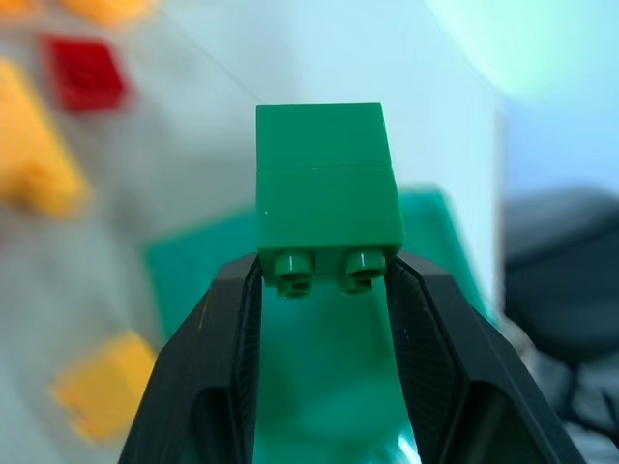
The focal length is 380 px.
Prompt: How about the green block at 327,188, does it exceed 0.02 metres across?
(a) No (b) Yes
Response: (b)

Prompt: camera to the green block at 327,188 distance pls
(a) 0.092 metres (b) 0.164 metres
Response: (a)

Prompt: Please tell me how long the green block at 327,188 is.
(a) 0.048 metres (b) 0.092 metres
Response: (a)

